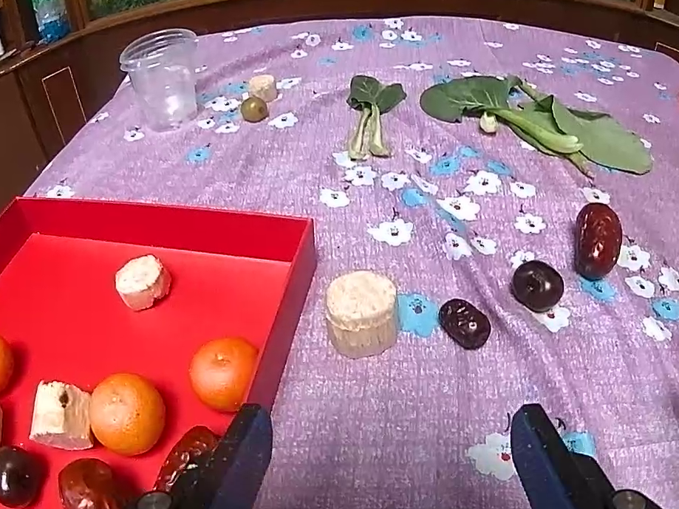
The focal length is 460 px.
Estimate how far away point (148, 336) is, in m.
0.211
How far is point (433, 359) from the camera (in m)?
0.213
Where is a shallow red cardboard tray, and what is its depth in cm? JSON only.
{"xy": [38, 278], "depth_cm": 23.0}
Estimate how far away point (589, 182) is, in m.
0.319
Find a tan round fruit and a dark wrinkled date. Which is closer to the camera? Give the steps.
Tan round fruit: pixel (125, 405), depth ≈ 15.5 cm
Dark wrinkled date: pixel (461, 318), depth ≈ 21.1 cm
Comparison: 15.5 < 21.1
Answer: tan round fruit
